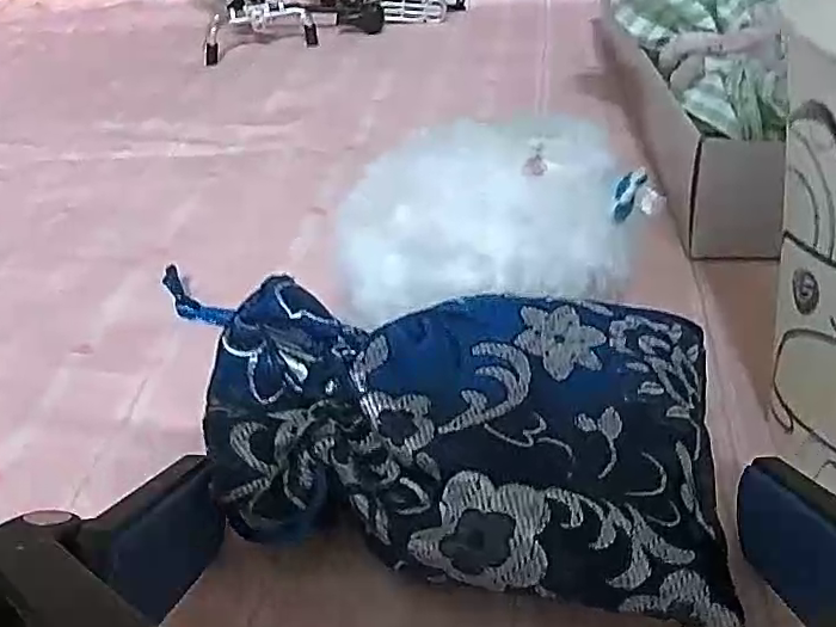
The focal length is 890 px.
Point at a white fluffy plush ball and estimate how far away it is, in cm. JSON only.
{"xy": [529, 207], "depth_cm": 18.0}
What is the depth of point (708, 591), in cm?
12.6
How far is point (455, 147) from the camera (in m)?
0.193
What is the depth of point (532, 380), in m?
0.152
